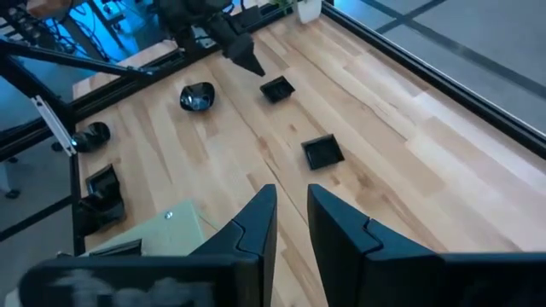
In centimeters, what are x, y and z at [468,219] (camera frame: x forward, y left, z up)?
(39.7, -28.3, -9.8)

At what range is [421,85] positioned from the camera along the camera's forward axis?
553mm

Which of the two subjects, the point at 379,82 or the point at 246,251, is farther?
the point at 379,82

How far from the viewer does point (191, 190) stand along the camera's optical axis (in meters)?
0.525

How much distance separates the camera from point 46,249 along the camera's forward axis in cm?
148.5

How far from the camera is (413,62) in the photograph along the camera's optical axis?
578 millimetres

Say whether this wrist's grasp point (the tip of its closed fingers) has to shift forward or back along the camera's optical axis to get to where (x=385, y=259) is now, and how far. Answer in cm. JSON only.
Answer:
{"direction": "back", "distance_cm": 5.3}

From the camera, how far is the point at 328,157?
1.625 ft

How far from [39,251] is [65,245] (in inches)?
6.02

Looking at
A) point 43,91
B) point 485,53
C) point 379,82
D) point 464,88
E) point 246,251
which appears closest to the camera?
point 246,251

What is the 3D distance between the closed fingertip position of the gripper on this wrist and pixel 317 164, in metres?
0.389

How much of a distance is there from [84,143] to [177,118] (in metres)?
0.216

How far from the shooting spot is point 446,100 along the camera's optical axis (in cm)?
52.1

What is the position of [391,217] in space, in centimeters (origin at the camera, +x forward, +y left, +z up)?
(42.2, -18.1, -9.9)

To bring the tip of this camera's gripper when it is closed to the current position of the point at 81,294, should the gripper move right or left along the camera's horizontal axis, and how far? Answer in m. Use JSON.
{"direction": "left", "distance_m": 0.034}

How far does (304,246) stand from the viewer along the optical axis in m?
0.425

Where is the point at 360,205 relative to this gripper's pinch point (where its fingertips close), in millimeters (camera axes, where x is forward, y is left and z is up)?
(334, -130, -67)

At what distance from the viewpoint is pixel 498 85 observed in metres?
1.531

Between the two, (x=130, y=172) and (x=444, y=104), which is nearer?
(x=444, y=104)

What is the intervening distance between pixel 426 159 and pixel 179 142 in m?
0.481

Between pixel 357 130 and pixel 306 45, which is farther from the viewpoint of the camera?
pixel 306 45

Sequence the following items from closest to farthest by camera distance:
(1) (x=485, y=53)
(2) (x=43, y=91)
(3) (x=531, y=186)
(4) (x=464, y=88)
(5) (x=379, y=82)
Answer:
(3) (x=531, y=186) → (4) (x=464, y=88) → (5) (x=379, y=82) → (2) (x=43, y=91) → (1) (x=485, y=53)

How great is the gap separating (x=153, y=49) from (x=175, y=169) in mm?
473

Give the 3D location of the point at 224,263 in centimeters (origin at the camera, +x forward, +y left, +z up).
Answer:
(3.5, 0.6, -1.4)

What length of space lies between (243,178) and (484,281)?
488 mm

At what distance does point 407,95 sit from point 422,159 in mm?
150

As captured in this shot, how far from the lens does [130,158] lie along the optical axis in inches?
23.91
